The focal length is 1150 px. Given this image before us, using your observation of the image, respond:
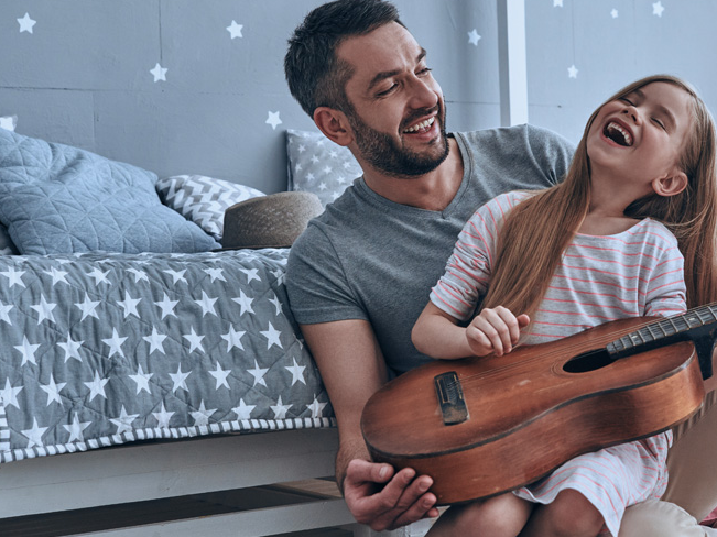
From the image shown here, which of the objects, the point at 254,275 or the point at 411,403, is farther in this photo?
the point at 254,275

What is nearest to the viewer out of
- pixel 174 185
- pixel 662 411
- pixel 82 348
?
pixel 662 411

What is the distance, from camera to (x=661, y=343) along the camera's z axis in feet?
4.23

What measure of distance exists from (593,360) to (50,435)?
0.67m

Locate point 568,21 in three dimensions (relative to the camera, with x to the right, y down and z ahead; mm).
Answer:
(610, -718, 3287)

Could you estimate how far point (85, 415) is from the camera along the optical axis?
148 cm

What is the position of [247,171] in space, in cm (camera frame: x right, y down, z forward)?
(-27, -24, 284)

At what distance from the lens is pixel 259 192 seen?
9.11 ft

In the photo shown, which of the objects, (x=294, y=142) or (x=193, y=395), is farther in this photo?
(x=294, y=142)

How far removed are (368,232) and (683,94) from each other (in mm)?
469

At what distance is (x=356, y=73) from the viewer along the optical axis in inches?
62.8

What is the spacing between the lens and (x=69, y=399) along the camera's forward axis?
58.3 inches

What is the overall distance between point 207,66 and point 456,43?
71cm

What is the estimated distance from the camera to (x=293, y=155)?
2.83 metres

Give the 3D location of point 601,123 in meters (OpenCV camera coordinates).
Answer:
(0.31, -0.19, 1.44)

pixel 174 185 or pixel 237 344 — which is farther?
pixel 174 185

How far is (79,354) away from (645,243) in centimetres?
73

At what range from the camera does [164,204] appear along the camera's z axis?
8.51 feet

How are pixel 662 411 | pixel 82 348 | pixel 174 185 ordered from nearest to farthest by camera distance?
pixel 662 411, pixel 82 348, pixel 174 185

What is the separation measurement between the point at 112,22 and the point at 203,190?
1.50 feet

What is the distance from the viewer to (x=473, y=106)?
3126 mm

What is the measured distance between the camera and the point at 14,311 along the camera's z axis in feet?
4.89

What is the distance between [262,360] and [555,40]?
1994 millimetres
